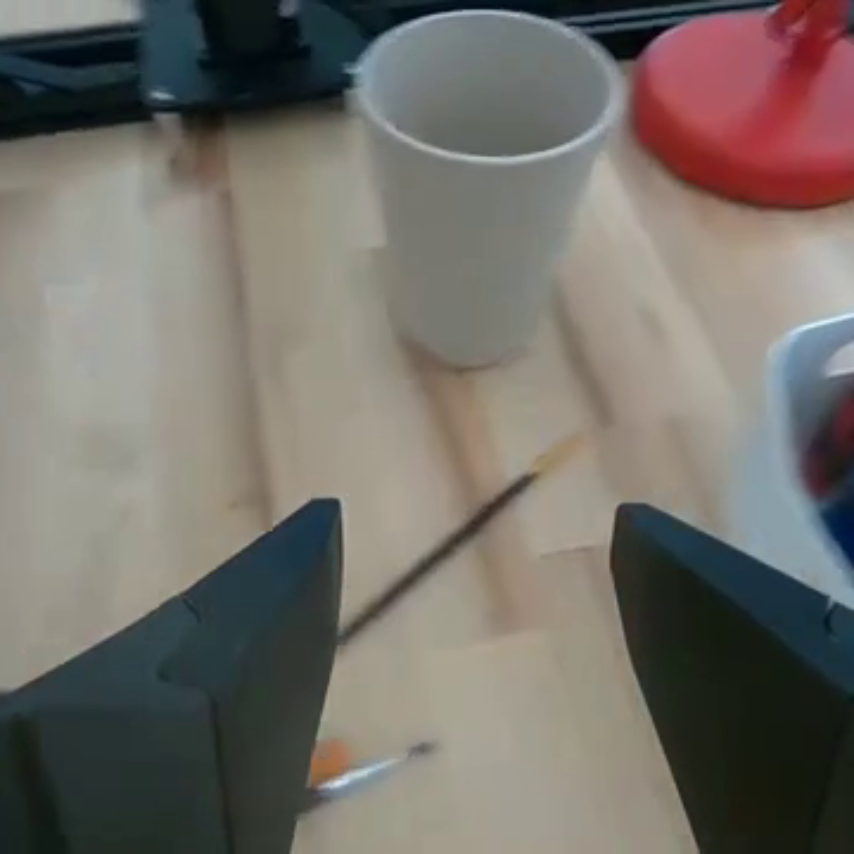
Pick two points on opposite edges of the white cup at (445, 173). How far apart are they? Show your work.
Physical size ~ 7.5 cm
Edges: (370, 145), (572, 220)
Size in the image = sqrt((572 - 370)**2 + (220 - 145)**2) = 215 px
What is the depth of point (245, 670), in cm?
6.5
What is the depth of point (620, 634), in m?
0.28
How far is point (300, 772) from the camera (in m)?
0.09
